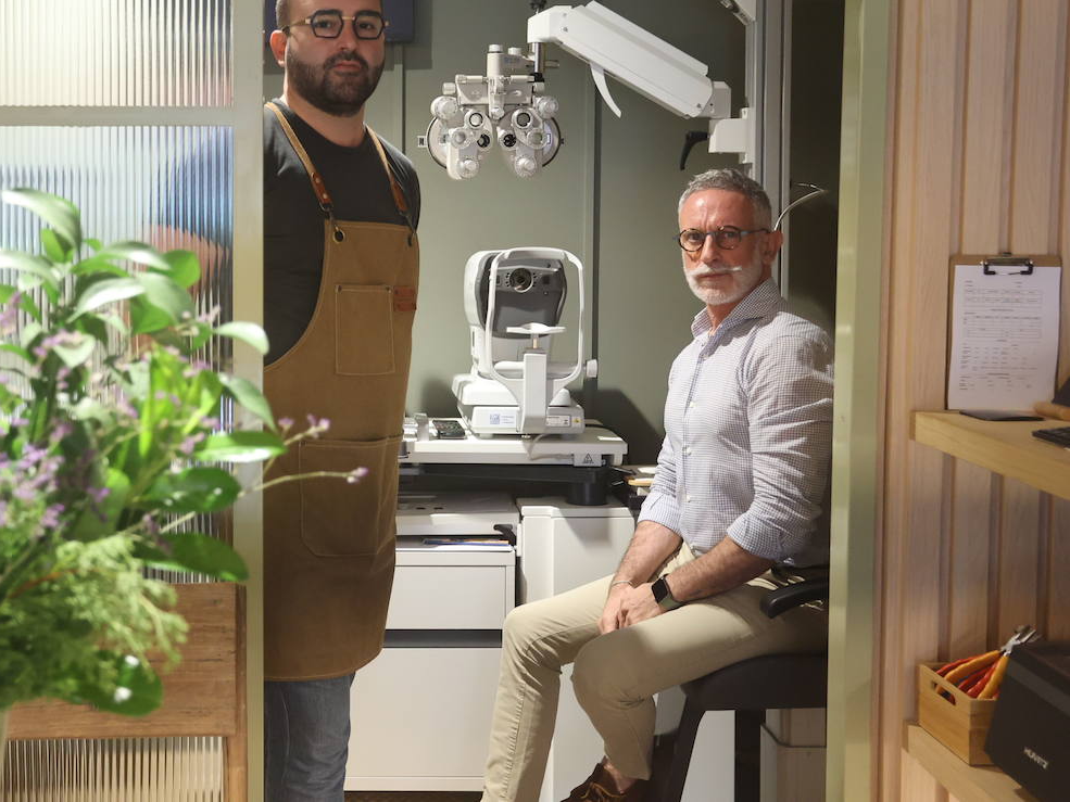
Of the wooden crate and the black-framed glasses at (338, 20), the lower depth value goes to the wooden crate.
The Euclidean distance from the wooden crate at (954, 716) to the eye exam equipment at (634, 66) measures 165 cm.
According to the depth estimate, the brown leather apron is 273 cm from the camera.
